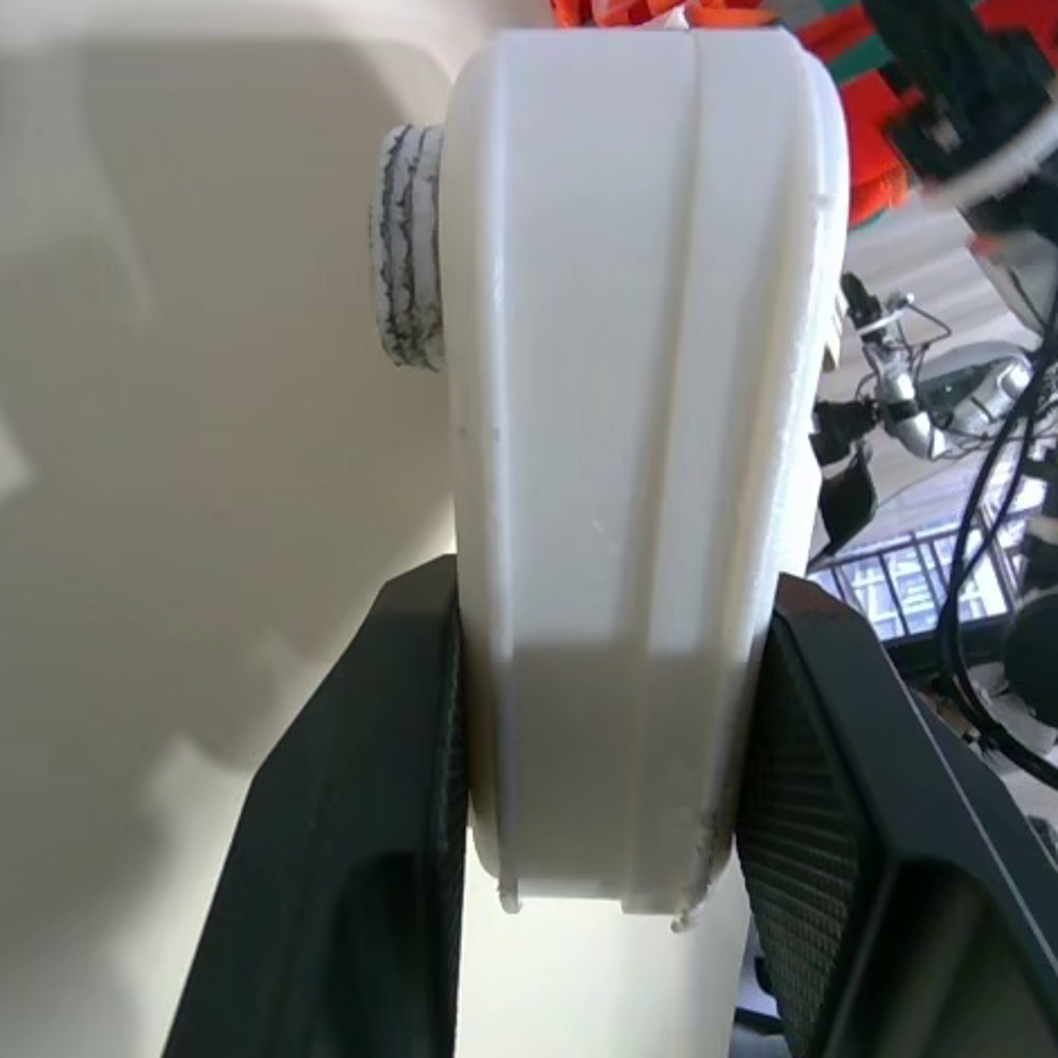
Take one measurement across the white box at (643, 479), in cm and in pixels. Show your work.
True size ≈ 7.5 cm
Opposite edges: (643, 30), (643, 912)
Apparent size = 912 − 30 = 882 px
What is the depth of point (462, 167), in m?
0.064
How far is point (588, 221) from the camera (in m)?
0.063
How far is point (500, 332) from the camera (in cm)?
6.4
